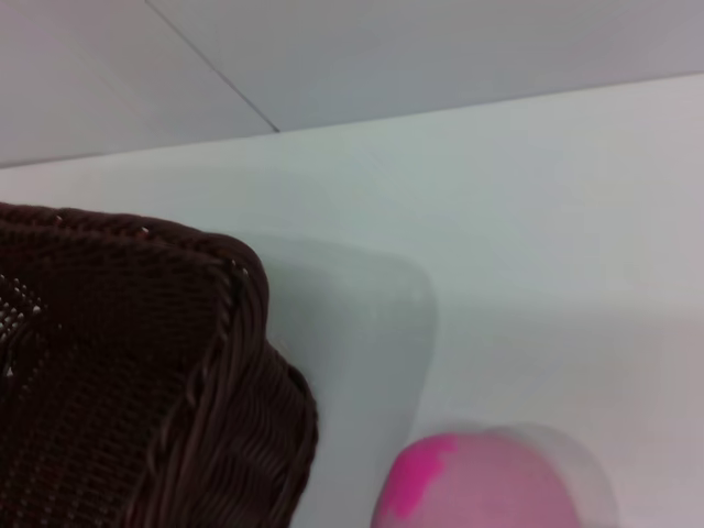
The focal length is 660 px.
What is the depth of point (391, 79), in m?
0.34
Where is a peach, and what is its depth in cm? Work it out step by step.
Position in the image: (496, 484)
Edges: (387, 480), (560, 480)
Size in pixels = 560 - 387 = 173 px
Physical size ~ 5.7 cm
Depth = focal length * physical size / size in pixels = 660 * 5.7 / 173 = 21.7 cm
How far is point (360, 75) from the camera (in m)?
0.34
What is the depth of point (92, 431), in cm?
34.8
